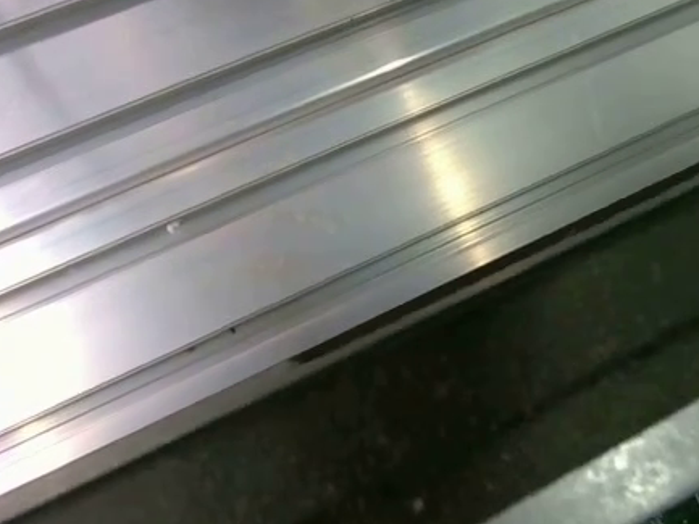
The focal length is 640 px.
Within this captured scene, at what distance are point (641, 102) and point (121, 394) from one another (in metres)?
0.21

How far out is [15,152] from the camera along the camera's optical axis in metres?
0.21

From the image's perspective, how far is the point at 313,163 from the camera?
222 millimetres

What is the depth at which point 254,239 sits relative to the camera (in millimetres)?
217

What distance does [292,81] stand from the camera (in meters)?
0.22

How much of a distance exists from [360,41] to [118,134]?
8.8 cm

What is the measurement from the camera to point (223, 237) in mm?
216

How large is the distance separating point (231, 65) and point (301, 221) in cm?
5.7

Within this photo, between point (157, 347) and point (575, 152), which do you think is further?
point (575, 152)

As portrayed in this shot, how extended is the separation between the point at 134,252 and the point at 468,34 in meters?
0.14

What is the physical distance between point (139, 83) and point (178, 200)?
0.04m

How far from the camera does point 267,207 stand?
219 mm

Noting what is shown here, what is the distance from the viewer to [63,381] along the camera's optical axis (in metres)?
0.21

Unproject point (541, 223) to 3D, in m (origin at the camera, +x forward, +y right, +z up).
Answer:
(0.226, 0.069, 0.014)

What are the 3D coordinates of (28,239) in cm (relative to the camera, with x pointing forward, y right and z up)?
(20.8, -10.3, 0.7)

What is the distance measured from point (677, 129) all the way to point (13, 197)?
0.23 meters

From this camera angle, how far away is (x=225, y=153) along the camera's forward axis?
21.8cm

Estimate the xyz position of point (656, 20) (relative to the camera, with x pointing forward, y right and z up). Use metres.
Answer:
(0.240, 0.116, 0.092)

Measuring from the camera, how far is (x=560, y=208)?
0.746ft

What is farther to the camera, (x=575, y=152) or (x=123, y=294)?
(x=575, y=152)
